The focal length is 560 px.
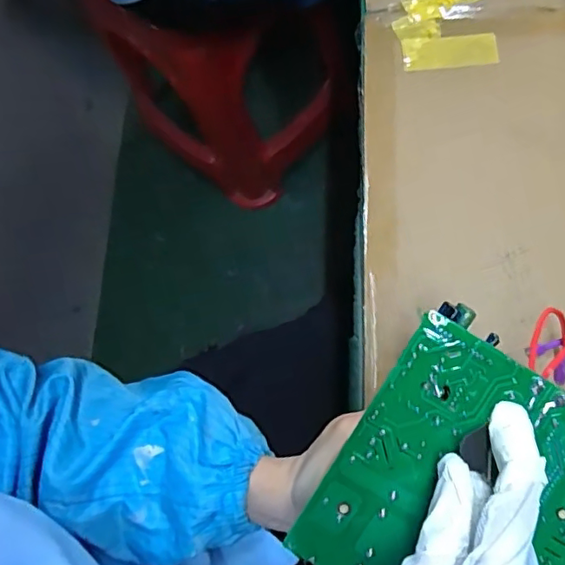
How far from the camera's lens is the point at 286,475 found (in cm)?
32.3

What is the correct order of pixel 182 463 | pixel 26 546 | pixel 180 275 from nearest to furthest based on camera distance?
pixel 26 546 < pixel 182 463 < pixel 180 275

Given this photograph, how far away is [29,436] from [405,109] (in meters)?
0.333

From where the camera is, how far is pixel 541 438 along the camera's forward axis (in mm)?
253

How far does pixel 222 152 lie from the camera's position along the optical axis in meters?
1.093

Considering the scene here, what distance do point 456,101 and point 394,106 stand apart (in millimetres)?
48

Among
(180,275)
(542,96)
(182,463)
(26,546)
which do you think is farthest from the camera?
(180,275)

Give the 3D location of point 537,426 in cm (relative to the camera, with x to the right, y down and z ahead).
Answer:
(12.4, 7.0, 25.3)

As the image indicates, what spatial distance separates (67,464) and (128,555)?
6.9 cm

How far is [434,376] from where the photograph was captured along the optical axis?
0.257m

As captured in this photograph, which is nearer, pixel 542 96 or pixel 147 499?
pixel 147 499

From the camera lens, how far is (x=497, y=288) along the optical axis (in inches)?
14.56

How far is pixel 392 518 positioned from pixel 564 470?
86 millimetres

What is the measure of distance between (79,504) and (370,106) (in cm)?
32.9

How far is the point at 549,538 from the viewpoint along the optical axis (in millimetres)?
255

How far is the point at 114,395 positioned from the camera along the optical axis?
1.343 feet

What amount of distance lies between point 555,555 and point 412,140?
29.2cm

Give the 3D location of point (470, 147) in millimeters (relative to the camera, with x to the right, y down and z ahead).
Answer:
(144, -103, 405)

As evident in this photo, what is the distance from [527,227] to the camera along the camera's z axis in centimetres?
37.9

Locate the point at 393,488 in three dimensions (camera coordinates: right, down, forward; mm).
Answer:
(55, 100, 267)

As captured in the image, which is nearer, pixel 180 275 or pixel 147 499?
pixel 147 499

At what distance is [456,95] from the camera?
417 mm
